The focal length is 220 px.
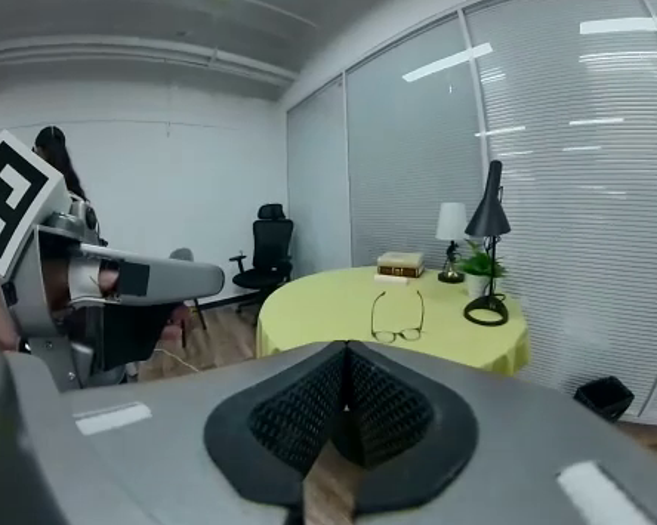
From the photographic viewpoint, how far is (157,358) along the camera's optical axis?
5.140 feet

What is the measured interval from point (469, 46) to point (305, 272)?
2.53 m

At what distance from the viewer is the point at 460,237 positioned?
91.5cm

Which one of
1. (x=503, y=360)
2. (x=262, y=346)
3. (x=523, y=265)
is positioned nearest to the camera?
(x=503, y=360)

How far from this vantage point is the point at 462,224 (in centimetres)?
91.1

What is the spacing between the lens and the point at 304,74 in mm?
2022

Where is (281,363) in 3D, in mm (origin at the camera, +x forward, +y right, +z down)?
(90, -19, 42)

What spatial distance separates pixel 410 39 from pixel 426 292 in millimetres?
1713

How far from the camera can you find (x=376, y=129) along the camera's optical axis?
1.47 metres

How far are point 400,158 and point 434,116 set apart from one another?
1.209ft

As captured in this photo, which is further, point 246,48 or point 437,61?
point 246,48

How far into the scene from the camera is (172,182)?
2.03 metres

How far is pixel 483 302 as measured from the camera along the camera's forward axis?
2.264ft

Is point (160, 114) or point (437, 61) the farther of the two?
point (160, 114)

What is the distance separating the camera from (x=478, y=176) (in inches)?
39.70

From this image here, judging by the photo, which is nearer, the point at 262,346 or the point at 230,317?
the point at 262,346

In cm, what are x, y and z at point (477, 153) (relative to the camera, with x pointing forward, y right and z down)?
(97.9, 82.4, -58.7)

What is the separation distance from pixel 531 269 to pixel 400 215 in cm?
88.6

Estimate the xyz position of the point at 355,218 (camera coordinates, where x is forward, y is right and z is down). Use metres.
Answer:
(1.821, 0.227, -0.368)

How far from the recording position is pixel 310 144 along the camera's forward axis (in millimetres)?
2146

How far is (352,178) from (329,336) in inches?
57.56

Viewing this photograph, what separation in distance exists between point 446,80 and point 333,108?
1103 millimetres

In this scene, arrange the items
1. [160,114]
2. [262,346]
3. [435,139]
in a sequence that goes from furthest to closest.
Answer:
[160,114] > [435,139] > [262,346]
